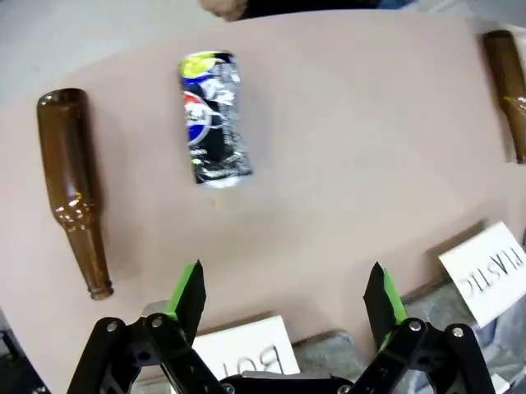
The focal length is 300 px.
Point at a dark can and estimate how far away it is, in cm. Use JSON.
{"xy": [213, 120], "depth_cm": 23.6}
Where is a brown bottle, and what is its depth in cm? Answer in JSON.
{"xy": [71, 184], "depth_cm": 21.2}
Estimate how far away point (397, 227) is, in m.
0.328
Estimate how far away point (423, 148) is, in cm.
32.7
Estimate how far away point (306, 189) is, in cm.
30.1
